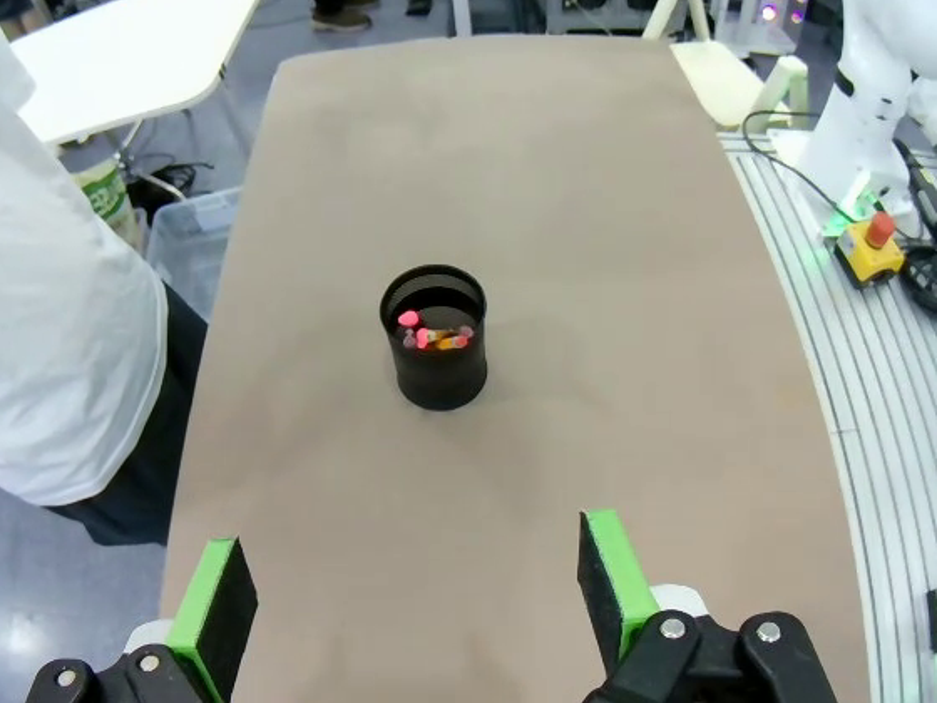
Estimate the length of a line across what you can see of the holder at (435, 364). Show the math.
True size: about 12.3 cm
Edge pixels: (433, 265), (433, 409)
Size in the image = 409 - 265 = 144 px
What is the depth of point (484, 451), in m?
0.506
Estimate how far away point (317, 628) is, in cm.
45.0
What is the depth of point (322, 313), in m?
0.598
